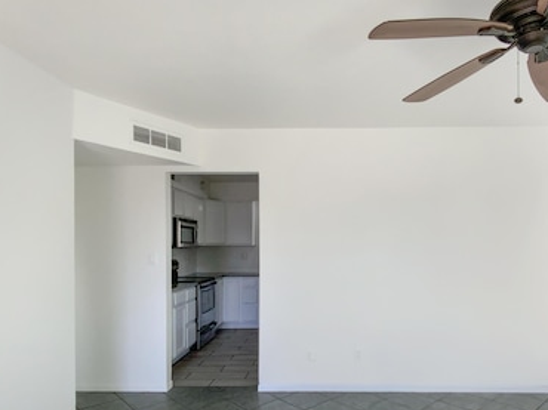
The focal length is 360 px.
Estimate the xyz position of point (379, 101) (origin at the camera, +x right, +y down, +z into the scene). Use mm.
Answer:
(855, -786, 2830)

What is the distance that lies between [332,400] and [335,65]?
9.19ft

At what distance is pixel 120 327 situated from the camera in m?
3.62

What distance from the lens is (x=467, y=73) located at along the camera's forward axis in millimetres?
1614

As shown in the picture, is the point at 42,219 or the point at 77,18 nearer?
the point at 77,18

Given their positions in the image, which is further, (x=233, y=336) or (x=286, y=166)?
(x=233, y=336)

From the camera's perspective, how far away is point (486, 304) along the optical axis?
10.4 ft

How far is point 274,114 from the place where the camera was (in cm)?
326

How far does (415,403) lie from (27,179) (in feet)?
11.3

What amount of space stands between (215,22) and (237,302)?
487 centimetres

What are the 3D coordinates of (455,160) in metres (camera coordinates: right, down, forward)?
(1.80, -0.42, 3.38)

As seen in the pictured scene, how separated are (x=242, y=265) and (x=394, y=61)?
4.97 meters

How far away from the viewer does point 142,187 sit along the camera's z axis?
12.1 ft

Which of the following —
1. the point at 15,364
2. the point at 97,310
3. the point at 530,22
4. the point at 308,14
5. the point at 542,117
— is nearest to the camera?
the point at 530,22

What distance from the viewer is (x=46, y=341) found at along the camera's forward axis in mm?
2491

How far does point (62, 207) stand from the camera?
271 centimetres

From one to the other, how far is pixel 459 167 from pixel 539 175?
0.76m

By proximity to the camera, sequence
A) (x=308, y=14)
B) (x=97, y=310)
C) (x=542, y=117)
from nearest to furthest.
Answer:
(x=308, y=14), (x=542, y=117), (x=97, y=310)

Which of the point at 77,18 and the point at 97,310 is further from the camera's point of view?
the point at 97,310

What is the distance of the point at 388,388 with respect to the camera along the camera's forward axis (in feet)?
10.6

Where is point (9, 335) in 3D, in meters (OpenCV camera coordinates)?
(-1.53, 0.79, 2.25)

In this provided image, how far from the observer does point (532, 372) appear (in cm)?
302

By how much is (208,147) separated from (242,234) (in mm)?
2782
